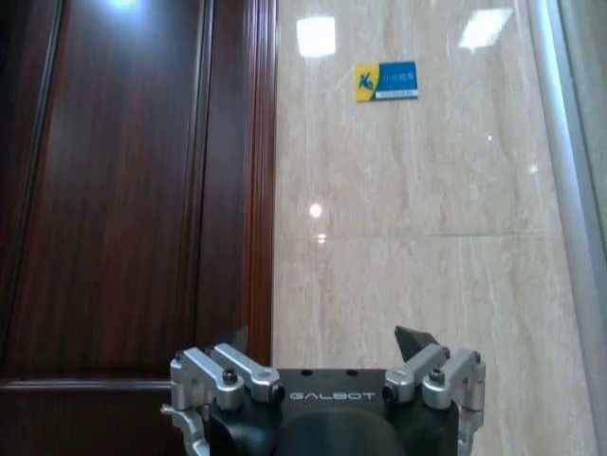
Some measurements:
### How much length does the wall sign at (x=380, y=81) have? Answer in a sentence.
The longest side of the wall sign at (x=380, y=81) is approximately 11.2 centimeters.

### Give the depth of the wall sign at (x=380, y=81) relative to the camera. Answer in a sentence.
The z-distance from the camera to the wall sign at (x=380, y=81) is 57.8 centimeters.

